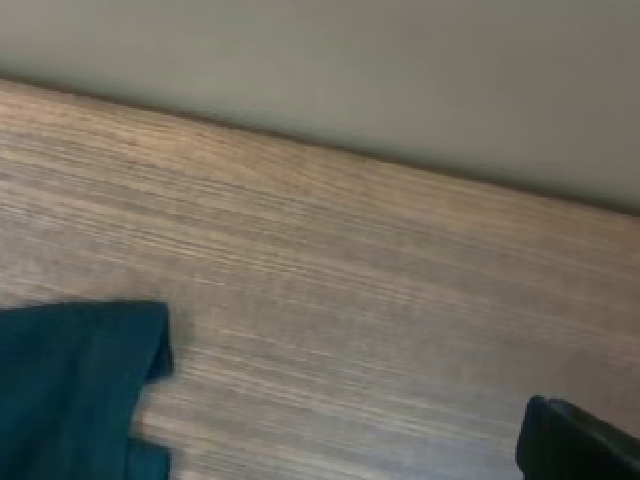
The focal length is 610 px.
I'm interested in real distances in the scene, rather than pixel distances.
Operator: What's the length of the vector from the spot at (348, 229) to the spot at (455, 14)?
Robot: 92 mm
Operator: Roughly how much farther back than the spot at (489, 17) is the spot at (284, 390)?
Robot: 38 mm
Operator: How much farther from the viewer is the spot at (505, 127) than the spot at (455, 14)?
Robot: 60 mm
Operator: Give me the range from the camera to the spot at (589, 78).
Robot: 194 mm
